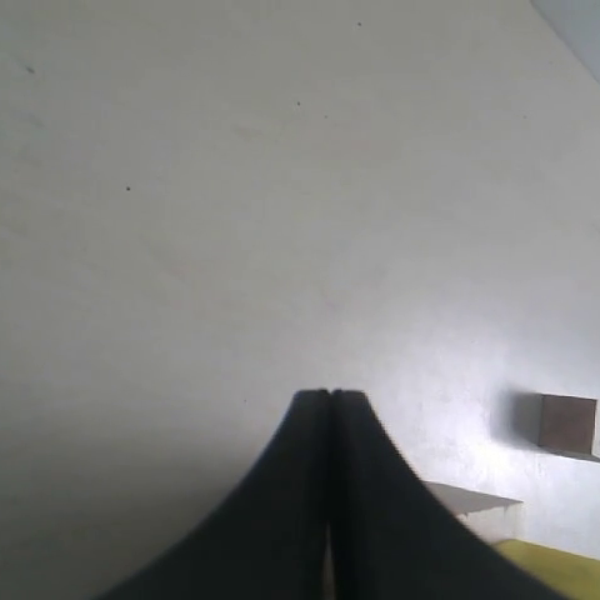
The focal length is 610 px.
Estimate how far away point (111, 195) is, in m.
0.220
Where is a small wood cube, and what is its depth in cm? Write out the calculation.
Location: (576, 425)
Opposite edges: (575, 457), (581, 397)
Apparent size = sqrt((581 - 575)**2 + (457 - 397)**2) = 60 px
True size ~ 4.2 cm
Distance = focal length * true size / apparent size = 610 * 4.2 / 60 = 42.7 cm
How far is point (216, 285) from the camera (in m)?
0.252
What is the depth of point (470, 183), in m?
0.405
